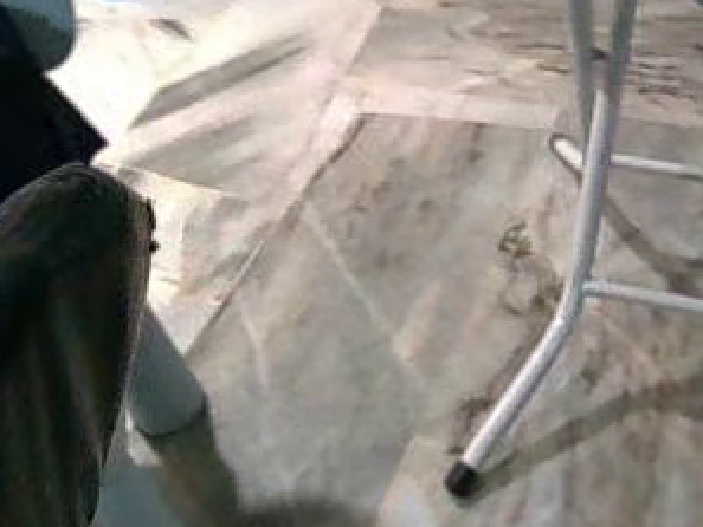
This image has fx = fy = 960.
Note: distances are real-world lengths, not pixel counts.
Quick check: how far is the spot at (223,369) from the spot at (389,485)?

263mm

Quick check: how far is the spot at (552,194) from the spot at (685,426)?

415mm

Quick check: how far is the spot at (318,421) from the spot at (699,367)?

430mm

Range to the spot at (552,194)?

1333mm

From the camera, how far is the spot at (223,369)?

1167mm

